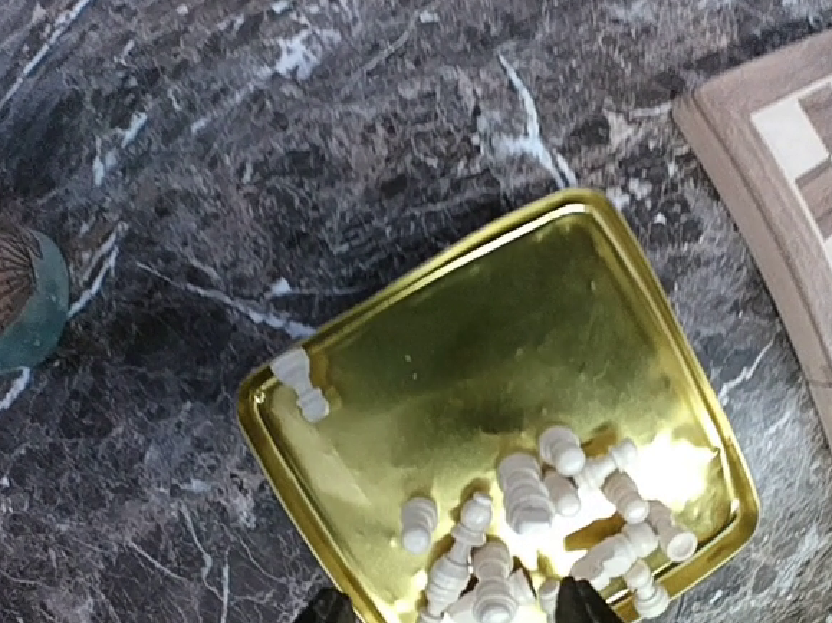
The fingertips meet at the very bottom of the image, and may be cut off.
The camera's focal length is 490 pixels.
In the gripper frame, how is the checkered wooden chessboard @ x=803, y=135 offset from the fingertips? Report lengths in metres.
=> right: 0.16, then up: 0.11, then forward: 0.13
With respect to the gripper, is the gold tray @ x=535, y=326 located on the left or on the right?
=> right
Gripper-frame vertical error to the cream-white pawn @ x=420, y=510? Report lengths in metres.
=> down: 0.05
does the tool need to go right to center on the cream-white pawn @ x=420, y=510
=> Nope
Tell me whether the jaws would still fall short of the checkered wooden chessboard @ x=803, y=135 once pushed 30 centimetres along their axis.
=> Nope
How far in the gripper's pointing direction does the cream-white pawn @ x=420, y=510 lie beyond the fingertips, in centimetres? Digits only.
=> 9
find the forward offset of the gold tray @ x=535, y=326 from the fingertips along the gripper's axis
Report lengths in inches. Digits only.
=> 5
